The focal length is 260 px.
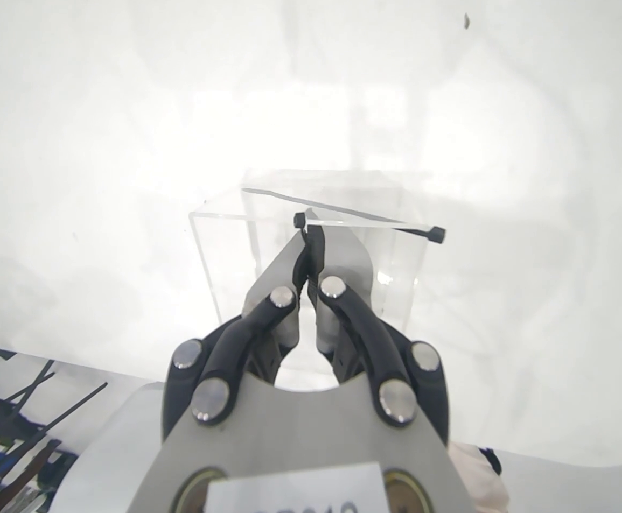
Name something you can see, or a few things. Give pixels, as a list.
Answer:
- zip tie (436,234)
- clear box (222,264)

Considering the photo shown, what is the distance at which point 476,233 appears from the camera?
11.7cm

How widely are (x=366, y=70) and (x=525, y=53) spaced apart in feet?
0.181

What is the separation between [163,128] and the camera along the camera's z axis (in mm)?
121

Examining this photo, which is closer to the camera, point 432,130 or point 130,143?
point 432,130

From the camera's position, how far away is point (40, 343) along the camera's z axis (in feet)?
0.933

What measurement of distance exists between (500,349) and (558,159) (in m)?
0.114

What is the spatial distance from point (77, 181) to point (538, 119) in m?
0.246

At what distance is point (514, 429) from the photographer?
19.7 cm

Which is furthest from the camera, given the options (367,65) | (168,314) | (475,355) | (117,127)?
(168,314)

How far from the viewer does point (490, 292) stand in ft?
0.436

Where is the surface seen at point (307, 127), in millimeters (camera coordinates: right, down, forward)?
(-1, -61, 107)

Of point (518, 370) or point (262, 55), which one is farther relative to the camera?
point (518, 370)

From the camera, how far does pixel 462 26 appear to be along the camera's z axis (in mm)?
78

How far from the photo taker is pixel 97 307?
224 millimetres

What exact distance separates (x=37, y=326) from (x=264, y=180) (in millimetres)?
319

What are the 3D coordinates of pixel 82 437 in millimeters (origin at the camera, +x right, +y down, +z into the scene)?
(-2643, 2079, 3028)

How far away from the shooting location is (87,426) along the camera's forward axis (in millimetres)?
2751
